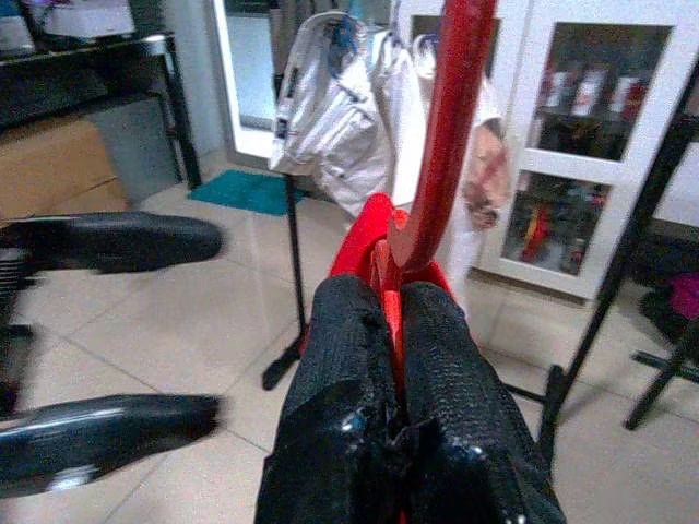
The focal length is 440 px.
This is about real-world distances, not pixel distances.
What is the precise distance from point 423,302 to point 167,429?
0.375 ft

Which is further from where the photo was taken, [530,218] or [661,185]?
[530,218]

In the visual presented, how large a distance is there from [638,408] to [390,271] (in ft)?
3.83

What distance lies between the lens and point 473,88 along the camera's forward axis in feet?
0.18

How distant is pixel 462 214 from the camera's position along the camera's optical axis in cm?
70.1

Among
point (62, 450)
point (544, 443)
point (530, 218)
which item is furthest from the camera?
point (530, 218)

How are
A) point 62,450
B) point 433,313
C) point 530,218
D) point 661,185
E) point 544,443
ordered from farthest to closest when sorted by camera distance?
point 530,218 > point 544,443 > point 661,185 > point 62,450 > point 433,313

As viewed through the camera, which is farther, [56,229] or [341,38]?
[341,38]

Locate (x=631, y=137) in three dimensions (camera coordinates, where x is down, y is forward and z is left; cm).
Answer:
(-29.4, 108.1, -71.6)

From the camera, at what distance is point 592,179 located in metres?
1.18

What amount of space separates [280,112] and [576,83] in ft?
2.50

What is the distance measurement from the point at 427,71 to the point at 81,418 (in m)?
0.71

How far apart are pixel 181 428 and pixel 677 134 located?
77.9cm

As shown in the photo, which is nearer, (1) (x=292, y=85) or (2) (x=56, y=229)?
(2) (x=56, y=229)

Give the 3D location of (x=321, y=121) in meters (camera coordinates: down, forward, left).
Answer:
(-0.224, 0.738, 0.038)

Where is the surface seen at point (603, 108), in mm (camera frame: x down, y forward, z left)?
(-369, 1097, -654)

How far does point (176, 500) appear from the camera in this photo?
0.90 metres

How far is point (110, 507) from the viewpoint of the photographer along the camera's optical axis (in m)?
0.90

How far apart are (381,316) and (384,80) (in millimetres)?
722

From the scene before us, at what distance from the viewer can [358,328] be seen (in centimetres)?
7.0

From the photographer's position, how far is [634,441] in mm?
996

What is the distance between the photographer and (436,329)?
70 mm

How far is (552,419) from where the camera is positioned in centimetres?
98.1
